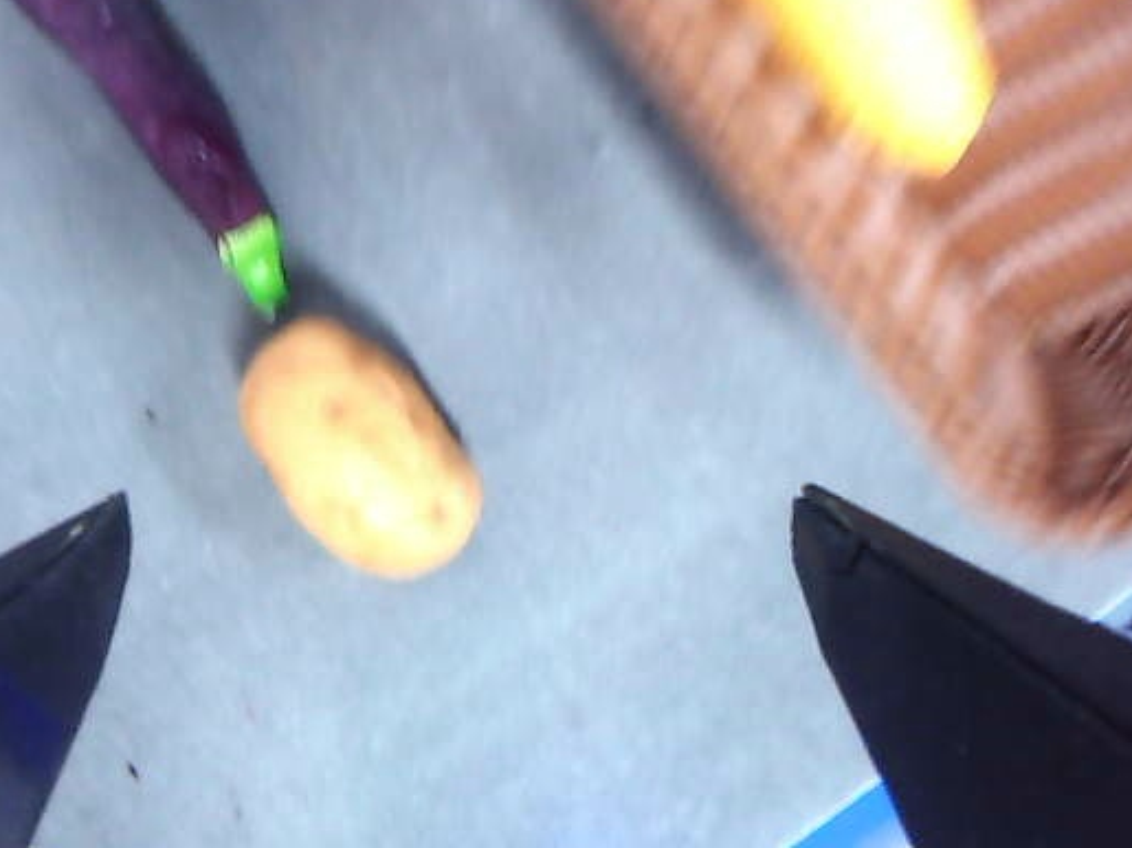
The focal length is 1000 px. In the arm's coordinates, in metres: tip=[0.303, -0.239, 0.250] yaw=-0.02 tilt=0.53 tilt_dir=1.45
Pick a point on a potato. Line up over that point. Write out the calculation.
Potato: pixel (372, 473)
Where the gripper would land: (431, 507)
Error right in the picture ≈ -0.019 m
Error up in the picture ≈ 0.011 m
Picture right, in the arm's axes = (cos(yaw), sin(yaw)) = (cos(-0.02), sin(-0.02)) = (1.000, -0.020)
Picture up, in the arm's axes = (-sin(yaw), cos(yaw)) = (0.020, 1.000)
Move = error right · picture right + error up · picture up = -0.019 · (1.000, -0.020) + 0.011 · (0.020, 1.000) = (-0.019, 0.011) m
Goal = tip + move = (0.303, -0.239) + (-0.019, 0.011) = (0.284, -0.228) m
Distance to move = √((-0.019)² + 0.011²) = 0.022 m
Lined up to begin with (within 0.02 m)? 0.022 ≥ 0.02, so no
